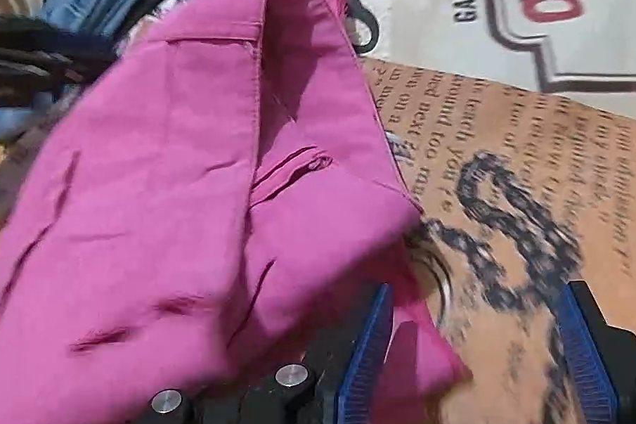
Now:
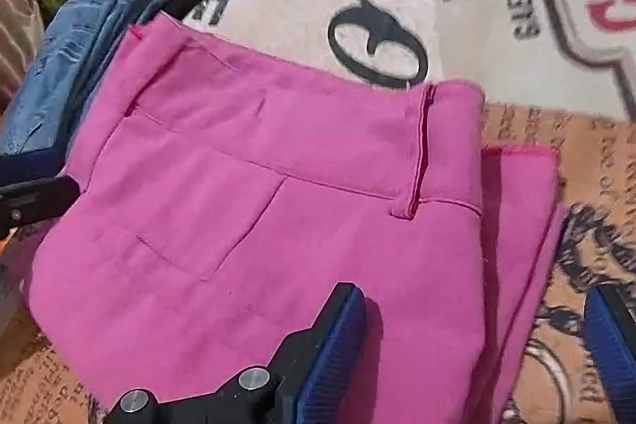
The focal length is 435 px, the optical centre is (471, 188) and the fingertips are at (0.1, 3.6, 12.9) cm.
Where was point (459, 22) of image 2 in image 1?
[410, 5]
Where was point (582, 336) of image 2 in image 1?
[471, 252]
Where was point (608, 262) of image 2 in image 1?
[502, 199]
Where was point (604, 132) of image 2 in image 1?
[516, 99]
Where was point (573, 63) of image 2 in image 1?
[500, 44]
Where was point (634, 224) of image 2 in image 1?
[530, 172]
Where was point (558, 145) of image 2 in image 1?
[473, 105]
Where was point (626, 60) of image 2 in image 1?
[546, 45]
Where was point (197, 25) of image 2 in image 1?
out of view
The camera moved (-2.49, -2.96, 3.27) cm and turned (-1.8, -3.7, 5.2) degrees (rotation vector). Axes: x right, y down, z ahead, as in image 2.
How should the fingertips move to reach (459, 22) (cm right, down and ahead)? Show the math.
In image 1: (410, 5)
Lens distortion: too large to triangulate
Estimated depth ≈ 20.4 cm
Right of the camera ≈ -0.6 cm
Down from the camera ≈ -8.2 cm
Offset = (right, down, depth) - fingertips = (-0.6, -8.2, 20.4) - (0.1, 3.6, 12.9) = (-0.7, -11.8, 7.5) cm
Would closing now pinch that exact spot? no
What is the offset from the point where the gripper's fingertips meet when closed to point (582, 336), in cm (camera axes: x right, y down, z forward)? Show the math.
In image 1: (471, 252)
Lens distortion: too large to triangulate
Estimated depth ≈ 13.6 cm
Right of the camera ≈ 3.7 cm
Down from the camera ≈ 5.0 cm
Offset = (right, down, depth) - fingertips = (3.7, 5.0, 13.6) - (0.1, 3.6, 12.9) = (3.6, 1.4, 0.7) cm
Would closing now pinch that exact spot? maybe
